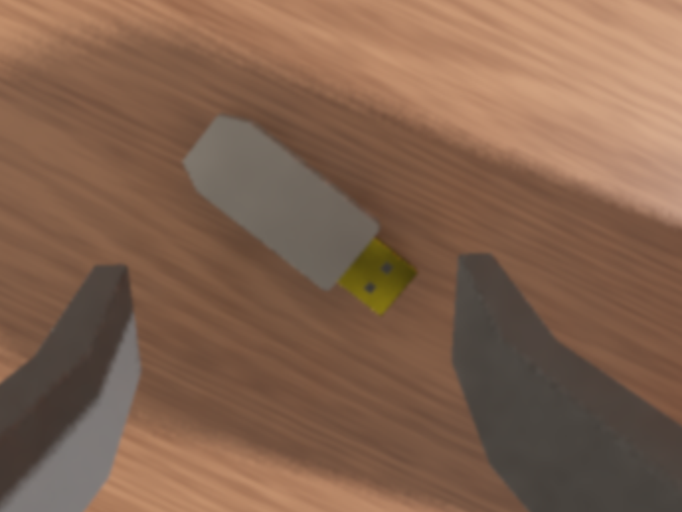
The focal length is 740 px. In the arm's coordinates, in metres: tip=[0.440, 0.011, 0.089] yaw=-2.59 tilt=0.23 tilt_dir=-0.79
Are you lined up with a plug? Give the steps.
Plug: pixel (297, 212)
Going straight down, the gripper lands at: (301, 270)
Gap right in the image ~ -0.001 m
Gap up in the image ~ 0.014 m
Image right, in the arm's axes = (cos(yaw), sin(yaw)) = (cos(-2.59), sin(-2.59)) = (-0.852, -0.524)
Image up, in the arm's axes = (-sin(yaw), cos(yaw)) = (0.524, -0.852)
Move = gap right * image right + gap up * image up = -0.001 * (-0.852, -0.524) + 0.014 * (0.524, -0.852) = (0.008, -0.011) m
New position = tip + move = (0.440, 0.011) + (0.008, -0.011) = (0.448, 0.000) m
Distance to move = sqrt(0.008**2 + (-0.011)**2) = 0.014 m
Lined up (within 0.02 m)? 0.014 < 0.02, so yes
